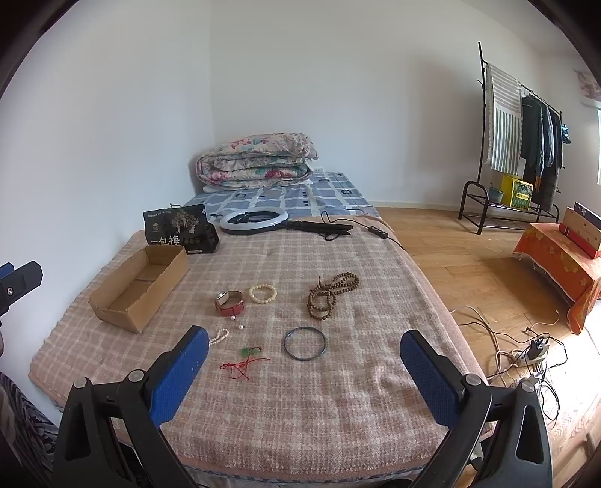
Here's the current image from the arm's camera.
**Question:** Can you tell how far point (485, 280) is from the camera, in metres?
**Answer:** Approximately 0.951 m.

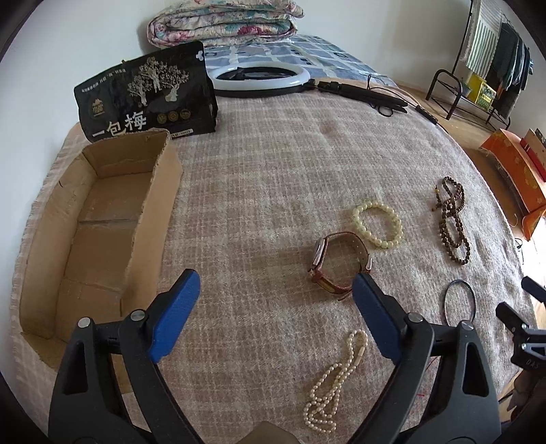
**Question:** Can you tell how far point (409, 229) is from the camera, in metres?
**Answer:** Approximately 0.208 m.

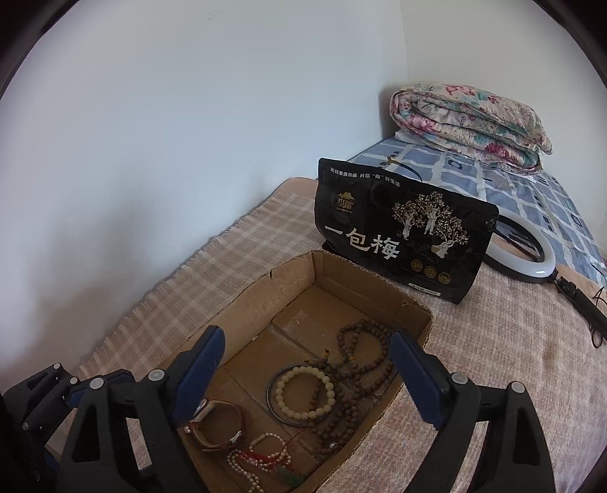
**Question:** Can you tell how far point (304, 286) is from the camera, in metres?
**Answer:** Approximately 0.298 m.

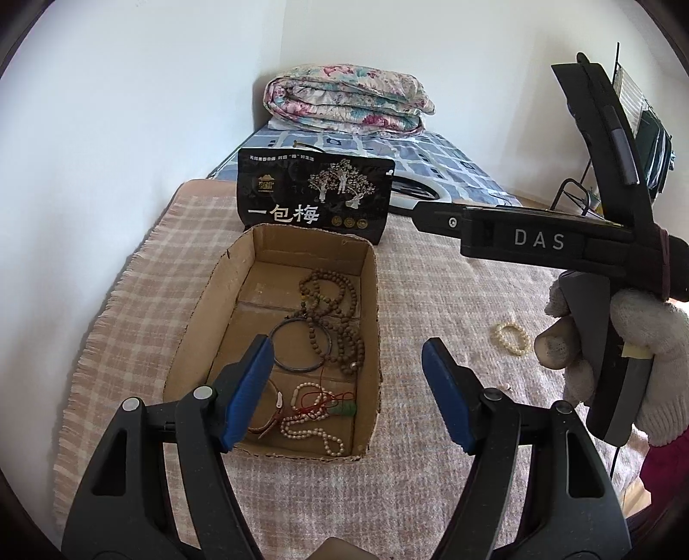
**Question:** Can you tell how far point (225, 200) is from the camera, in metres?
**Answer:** Approximately 0.484 m.

